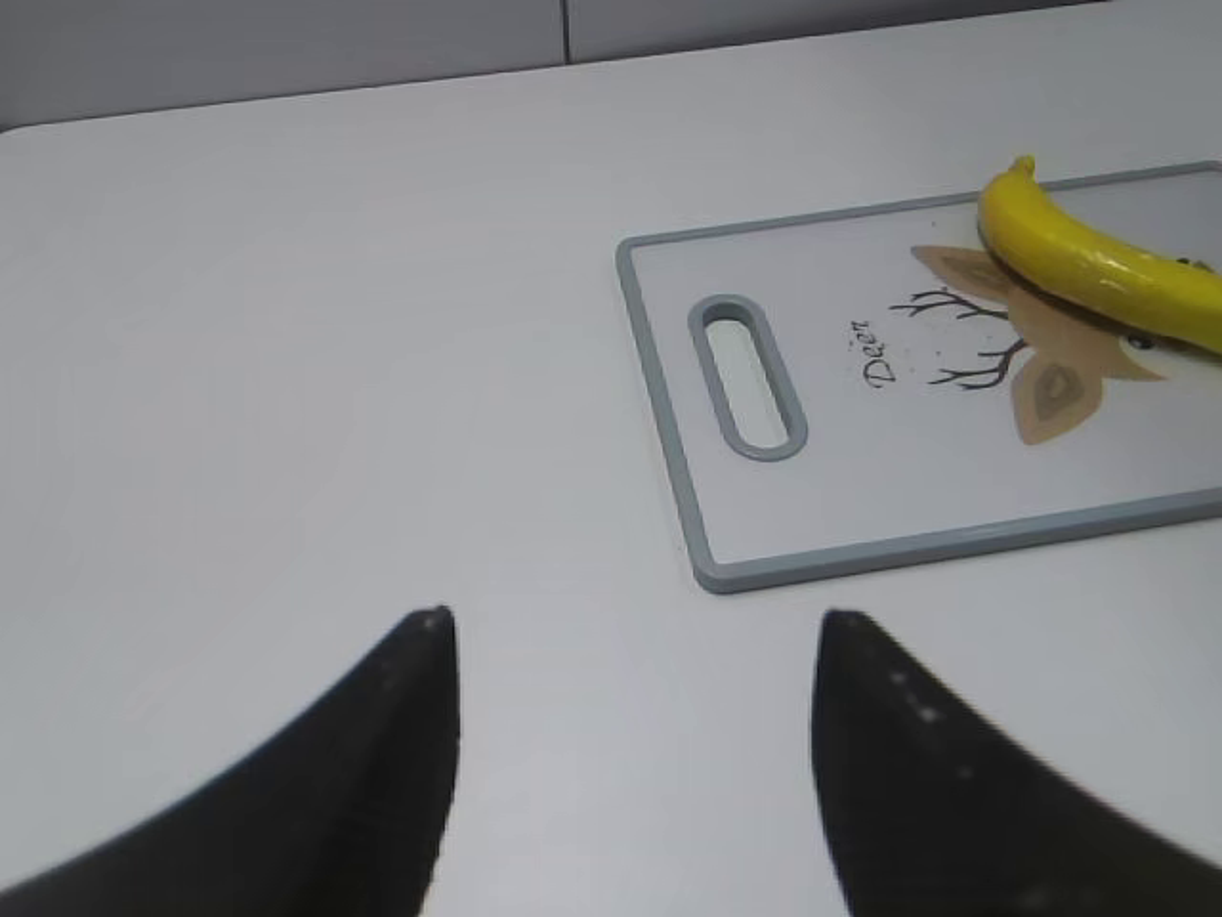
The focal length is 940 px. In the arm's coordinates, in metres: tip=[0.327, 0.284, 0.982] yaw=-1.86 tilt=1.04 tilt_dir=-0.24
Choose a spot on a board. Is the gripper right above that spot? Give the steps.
Board: at (860, 480)
Spot straight below the gripper: below the picture
Error right in the picture: about 0.086 m
Error up in the picture: about 0.184 m
Picture right, in the arm's axes = (cos(yaw), sin(yaw)) = (cos(-1.86), sin(-1.86)) = (-0.285, -0.958)
Picture up, in the arm's axes = (-sin(yaw), cos(yaw)) = (0.958, -0.285)
Move = error right * picture right + error up * picture up = 0.086 * (-0.285, -0.958) + 0.184 * (0.958, -0.285) = (0.152, -0.135) m
Goal = tip + move = (0.327, 0.284) + (0.152, -0.135) = (0.479, 0.149) m
Length of the move = sqrt(0.152^2 + (-0.135)^2) = 0.203 m
Lined up (within 0.02 m)? 0.203 >= 0.02, so no
